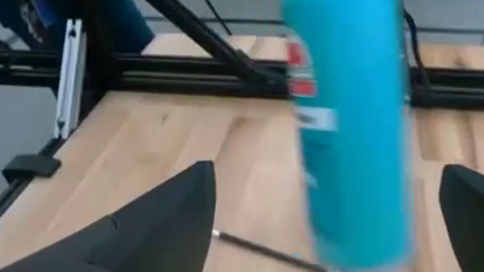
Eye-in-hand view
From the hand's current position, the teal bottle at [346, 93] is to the right.
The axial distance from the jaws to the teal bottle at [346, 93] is seventy-five millimetres.
